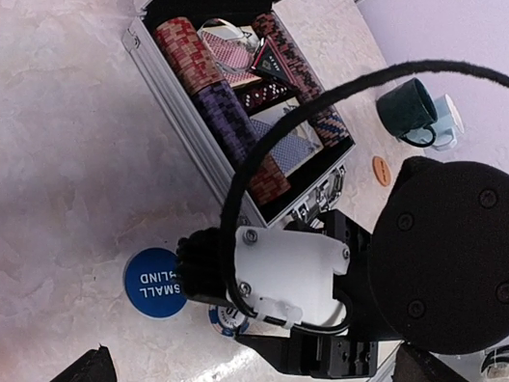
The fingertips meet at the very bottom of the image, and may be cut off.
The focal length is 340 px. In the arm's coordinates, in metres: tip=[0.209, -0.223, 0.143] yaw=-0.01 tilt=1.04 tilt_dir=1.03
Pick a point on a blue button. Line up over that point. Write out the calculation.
Blue button: at (152, 286)
Spot straight below the gripper: (112, 346)
Gap right in the picture: about 0.026 m
Gap up in the picture: about 0.042 m
Picture right, in the arm's axes = (cos(yaw), sin(yaw)) = (cos(-0.01), sin(-0.01)) = (1.000, -0.010)
Picture up, in the arm's axes = (-sin(yaw), cos(yaw)) = (0.010, 1.000)
Move = gap right * picture right + gap up * picture up = 0.026 * (1.000, -0.010) + 0.042 * (0.010, 1.000) = (0.026, 0.042) m
New position = tip + move = (0.209, -0.223) + (0.026, 0.042) = (0.235, -0.181) m
Length of the move = sqrt(0.026^2 + 0.042^2) = 0.049 m
Lined up to begin with (within 0.02 m)? 0.049 >= 0.02, so no
